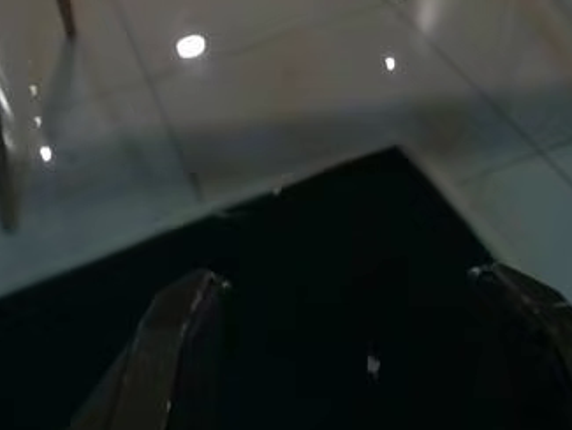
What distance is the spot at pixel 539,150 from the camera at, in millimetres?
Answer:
It's roughly 1202 mm from the lens.
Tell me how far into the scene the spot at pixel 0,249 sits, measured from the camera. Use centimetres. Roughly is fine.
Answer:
About 117 cm.
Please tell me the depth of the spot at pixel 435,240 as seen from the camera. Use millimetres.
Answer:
Around 1094 mm.
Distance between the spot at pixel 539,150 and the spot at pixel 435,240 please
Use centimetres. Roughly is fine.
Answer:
It comes to 27 cm.
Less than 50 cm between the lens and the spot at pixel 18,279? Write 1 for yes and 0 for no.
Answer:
0
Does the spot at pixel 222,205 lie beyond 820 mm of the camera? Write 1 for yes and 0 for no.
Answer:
1
